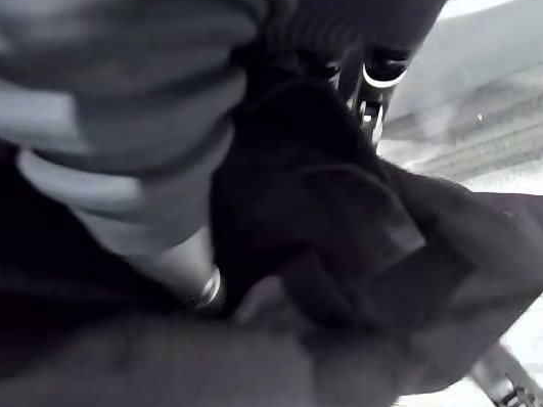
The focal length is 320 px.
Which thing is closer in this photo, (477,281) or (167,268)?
(167,268)

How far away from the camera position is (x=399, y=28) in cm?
9.0

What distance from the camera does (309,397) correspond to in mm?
98

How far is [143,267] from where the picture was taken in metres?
0.076

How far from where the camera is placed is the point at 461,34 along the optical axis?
0.287 m

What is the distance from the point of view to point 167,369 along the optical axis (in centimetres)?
7.0

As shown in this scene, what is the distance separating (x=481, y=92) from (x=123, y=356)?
1.628ft

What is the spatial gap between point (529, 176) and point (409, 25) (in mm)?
429

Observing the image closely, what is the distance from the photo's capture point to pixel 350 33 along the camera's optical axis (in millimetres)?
88

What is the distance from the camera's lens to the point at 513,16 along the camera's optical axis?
10.67 inches

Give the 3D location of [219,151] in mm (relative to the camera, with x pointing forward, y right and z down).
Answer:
(66, -11, -10)

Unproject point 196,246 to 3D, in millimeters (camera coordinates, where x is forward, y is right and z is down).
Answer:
(77, -18, 10)

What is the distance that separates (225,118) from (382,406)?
0.419 ft

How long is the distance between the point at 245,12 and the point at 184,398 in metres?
0.077

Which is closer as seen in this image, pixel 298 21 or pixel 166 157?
pixel 166 157

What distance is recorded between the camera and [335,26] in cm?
8.4

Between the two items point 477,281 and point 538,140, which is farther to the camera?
point 538,140

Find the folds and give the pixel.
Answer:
(395,245)
